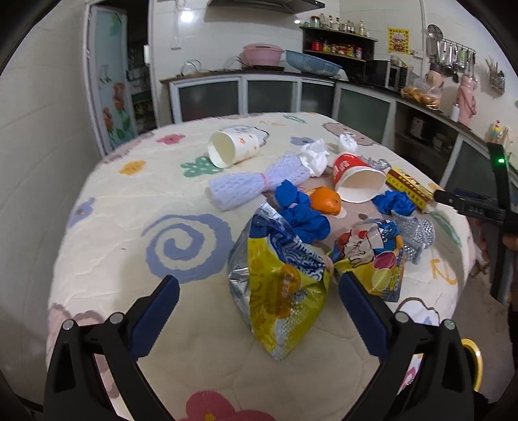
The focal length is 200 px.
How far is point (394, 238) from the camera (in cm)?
15.5
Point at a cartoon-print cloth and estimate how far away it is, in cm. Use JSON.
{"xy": [144, 221], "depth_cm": 23.5}
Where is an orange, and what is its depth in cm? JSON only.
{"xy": [324, 199], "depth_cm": 25.5}
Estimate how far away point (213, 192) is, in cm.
25.9
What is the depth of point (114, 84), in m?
1.264
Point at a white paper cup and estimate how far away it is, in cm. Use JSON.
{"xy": [229, 146], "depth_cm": 33.3}
